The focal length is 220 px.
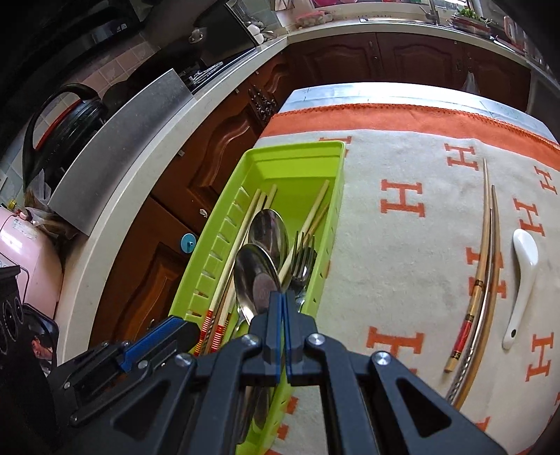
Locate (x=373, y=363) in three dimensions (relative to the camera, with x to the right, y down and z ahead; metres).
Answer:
(0.034, 0.045, 0.063)

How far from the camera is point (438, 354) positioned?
4.41 inches

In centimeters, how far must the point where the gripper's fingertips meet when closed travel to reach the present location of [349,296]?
6.5

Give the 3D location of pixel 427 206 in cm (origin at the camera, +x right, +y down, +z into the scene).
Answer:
(14.2, -3.3, 17.1)

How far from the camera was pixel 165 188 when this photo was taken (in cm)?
31.2

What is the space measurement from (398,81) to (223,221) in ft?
2.953

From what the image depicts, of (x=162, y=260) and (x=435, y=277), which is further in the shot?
(x=162, y=260)

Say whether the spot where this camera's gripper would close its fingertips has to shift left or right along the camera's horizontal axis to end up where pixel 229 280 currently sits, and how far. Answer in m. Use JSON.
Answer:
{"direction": "left", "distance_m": 0.051}

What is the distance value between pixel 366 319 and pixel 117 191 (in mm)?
355

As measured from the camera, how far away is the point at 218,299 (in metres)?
0.201

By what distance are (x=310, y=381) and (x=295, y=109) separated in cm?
41.2

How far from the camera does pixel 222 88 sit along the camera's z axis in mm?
355

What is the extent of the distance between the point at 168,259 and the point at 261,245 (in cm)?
23.6

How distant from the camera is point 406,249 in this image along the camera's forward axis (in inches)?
6.39

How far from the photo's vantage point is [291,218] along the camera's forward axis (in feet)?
0.728

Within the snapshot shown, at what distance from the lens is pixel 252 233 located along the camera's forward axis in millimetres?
197

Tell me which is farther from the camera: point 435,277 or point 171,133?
point 171,133

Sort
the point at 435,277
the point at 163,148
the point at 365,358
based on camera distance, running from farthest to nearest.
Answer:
the point at 163,148 > the point at 435,277 > the point at 365,358

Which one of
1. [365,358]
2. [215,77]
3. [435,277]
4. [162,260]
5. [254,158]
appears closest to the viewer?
[365,358]

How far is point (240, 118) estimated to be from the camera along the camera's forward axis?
18.09 inches

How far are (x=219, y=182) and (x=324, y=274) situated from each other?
1.137ft

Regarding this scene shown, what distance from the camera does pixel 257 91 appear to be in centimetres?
49.1

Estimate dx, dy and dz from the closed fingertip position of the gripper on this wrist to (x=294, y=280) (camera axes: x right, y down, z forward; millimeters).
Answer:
(10, -4, 45)

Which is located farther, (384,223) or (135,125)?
(135,125)

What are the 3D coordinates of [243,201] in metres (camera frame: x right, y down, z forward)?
(-0.043, -0.044, 0.237)

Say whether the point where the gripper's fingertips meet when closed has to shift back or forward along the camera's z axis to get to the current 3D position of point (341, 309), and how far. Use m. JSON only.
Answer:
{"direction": "forward", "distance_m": 0.032}

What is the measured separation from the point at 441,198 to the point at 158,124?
0.445m
